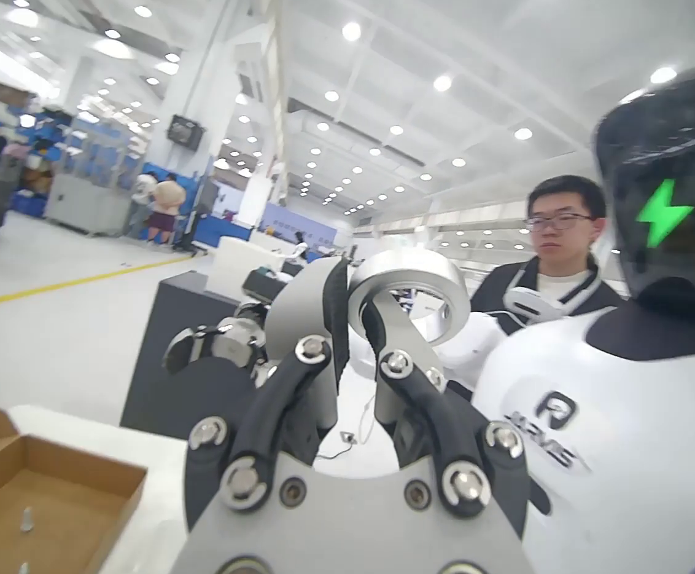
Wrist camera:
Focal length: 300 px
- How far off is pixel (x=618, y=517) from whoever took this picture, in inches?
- Approximately 7.2 inches.
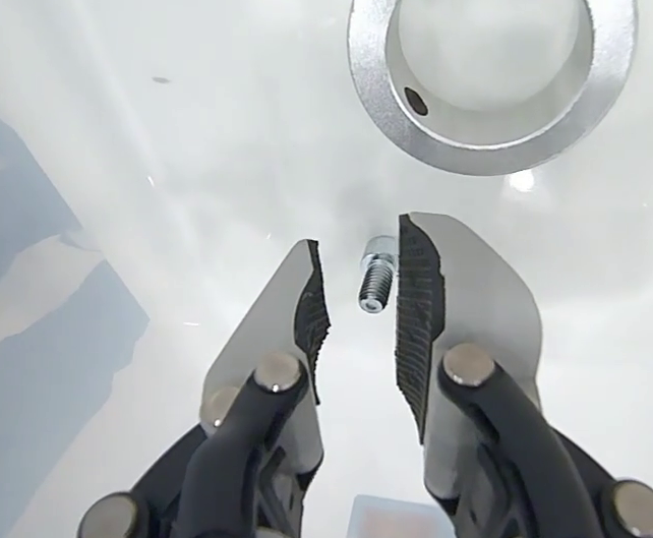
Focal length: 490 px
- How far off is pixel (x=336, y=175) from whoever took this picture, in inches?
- Approximately 5.0 inches.
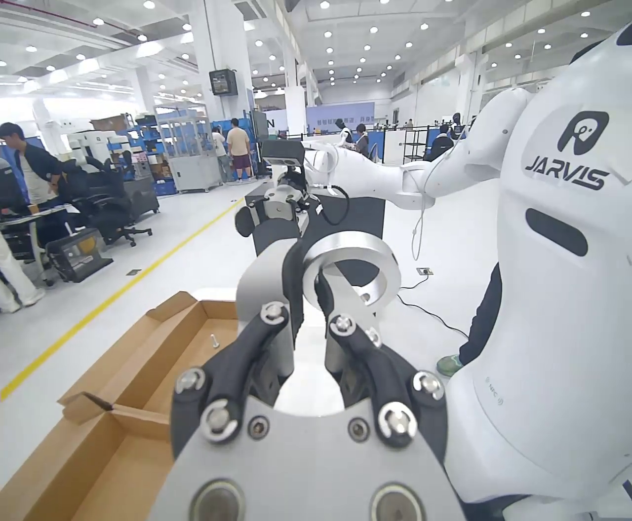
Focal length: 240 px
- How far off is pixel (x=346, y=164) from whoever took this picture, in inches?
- Approximately 21.0 inches.
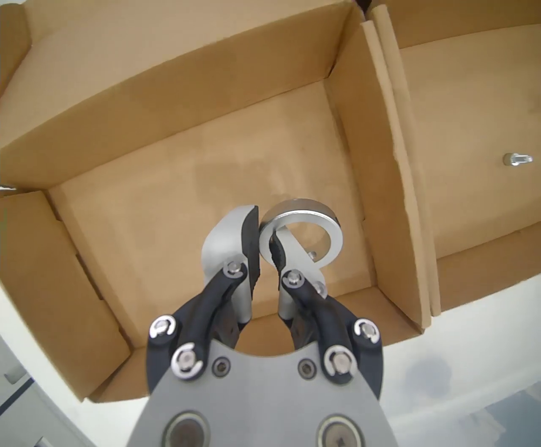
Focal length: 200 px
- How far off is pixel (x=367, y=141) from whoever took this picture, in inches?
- Approximately 5.6 inches.
